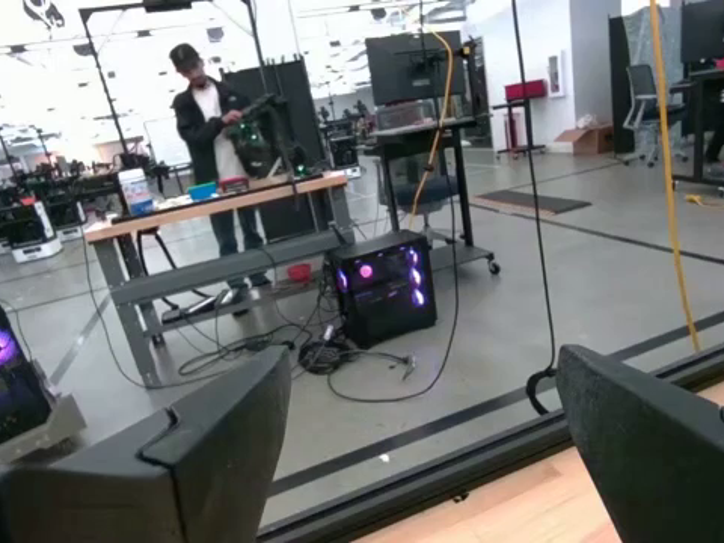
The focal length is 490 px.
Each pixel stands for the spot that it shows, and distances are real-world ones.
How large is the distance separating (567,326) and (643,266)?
2.354 feet

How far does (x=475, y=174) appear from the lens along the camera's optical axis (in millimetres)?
4737

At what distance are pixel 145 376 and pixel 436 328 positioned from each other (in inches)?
48.78

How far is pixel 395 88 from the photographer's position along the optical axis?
2342 millimetres

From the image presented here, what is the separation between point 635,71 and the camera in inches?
152.06

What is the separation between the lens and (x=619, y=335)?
1.79 metres

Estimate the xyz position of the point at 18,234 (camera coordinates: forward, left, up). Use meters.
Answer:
(4.103, 2.842, 0.305)

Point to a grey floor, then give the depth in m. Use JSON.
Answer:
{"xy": [524, 287], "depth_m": 2.347}

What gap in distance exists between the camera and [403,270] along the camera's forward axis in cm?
213.0

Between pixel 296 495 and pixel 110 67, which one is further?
pixel 110 67

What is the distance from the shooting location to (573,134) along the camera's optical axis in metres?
4.59

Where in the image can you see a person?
(210, 127)

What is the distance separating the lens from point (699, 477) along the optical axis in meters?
0.06

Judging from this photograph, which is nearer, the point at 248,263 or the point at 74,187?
the point at 248,263

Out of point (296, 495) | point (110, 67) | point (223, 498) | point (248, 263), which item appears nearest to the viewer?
point (223, 498)

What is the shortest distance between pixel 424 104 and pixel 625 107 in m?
2.79

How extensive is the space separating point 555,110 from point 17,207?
4854 mm

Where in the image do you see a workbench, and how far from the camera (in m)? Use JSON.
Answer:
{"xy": [214, 204], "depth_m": 1.633}

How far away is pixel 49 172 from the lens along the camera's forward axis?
158.03 inches

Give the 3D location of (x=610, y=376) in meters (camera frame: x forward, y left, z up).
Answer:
(0.085, -0.044, -0.019)
